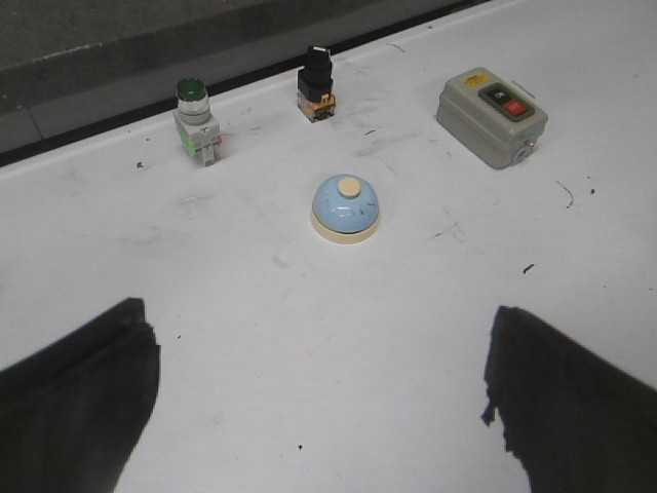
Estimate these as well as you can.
How far off is the bell near x=346, y=209 from whoever took this picture?
Answer: around 0.423 m
How far off is the point at x=351, y=290 from whoever took this picture?
Answer: around 0.413 m
How far off is the point at x=396, y=84 from whoever took this picture?
Answer: around 0.586 m
How far off is the point at x=112, y=60 from whoever took this picture?
Answer: around 0.447 m
How far off is the point at x=182, y=91 from whoever took this picture?
Answer: around 0.423 m
How far off is the point at x=339, y=336 from whoever took this picture?
Answer: around 0.387 m
What's the straight distance from the point at x=278, y=327 over to the point at x=339, y=336?
Answer: around 0.047 m
